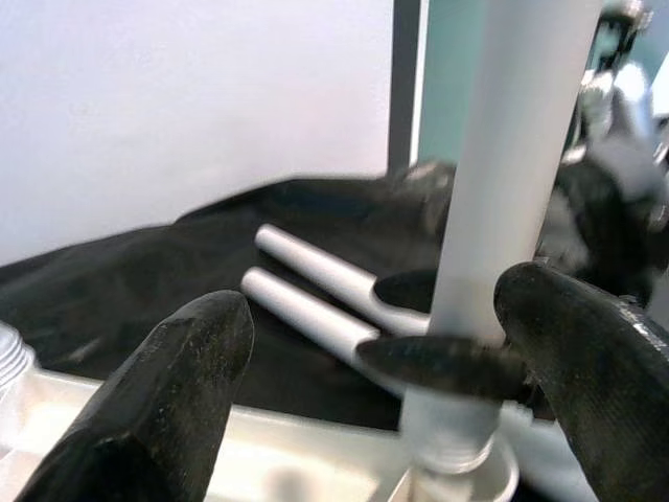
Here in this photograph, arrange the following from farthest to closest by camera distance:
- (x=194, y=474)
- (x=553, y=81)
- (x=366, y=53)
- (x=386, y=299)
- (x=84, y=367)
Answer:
(x=366, y=53), (x=84, y=367), (x=386, y=299), (x=553, y=81), (x=194, y=474)

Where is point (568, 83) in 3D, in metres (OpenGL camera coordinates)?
(0.068, 0.049, -0.124)

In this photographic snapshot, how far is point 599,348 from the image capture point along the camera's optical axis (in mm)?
71

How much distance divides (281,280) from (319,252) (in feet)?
0.163

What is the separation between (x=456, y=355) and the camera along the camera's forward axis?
15.4cm

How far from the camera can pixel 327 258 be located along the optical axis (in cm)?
41.4

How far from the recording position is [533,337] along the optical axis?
0.290 ft

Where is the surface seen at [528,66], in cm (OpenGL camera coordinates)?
(5.6, 5.4, -12.3)

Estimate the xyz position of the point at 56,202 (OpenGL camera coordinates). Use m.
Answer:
(-0.352, 0.061, -0.530)

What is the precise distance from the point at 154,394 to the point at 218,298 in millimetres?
32

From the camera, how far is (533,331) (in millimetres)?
89

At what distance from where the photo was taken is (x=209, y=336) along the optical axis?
3.04 inches

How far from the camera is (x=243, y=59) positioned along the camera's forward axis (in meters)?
0.563

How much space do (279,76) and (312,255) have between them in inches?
11.60

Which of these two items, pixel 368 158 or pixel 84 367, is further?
pixel 368 158

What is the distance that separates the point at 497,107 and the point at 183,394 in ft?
0.389

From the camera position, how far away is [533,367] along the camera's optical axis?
3.45 inches

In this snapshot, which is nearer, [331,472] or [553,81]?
[553,81]

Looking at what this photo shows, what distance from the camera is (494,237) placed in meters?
0.144

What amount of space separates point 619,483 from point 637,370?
0.059 ft

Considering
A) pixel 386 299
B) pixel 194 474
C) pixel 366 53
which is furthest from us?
pixel 366 53

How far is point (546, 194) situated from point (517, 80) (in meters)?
0.039

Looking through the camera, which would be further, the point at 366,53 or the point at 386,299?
the point at 366,53
